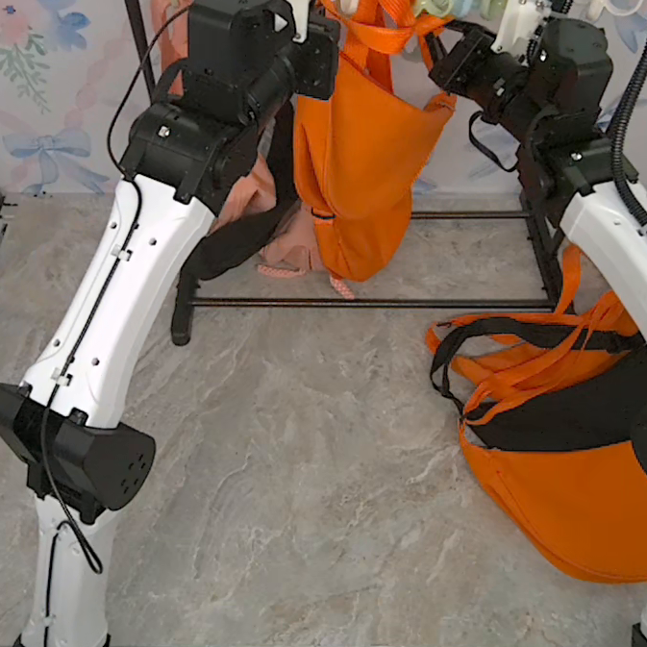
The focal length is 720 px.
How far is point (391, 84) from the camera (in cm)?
94.7
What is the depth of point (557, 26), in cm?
64.0
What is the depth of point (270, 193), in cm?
96.2
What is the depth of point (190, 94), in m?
0.55
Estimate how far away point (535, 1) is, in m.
0.70
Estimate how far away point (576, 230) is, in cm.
64.3
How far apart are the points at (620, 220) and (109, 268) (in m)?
0.42
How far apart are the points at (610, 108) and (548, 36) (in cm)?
33.7
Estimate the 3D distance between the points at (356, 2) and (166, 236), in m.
0.38
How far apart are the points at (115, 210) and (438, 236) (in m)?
0.76
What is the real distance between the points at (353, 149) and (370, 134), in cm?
2.6
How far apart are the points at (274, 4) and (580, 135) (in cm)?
33.2
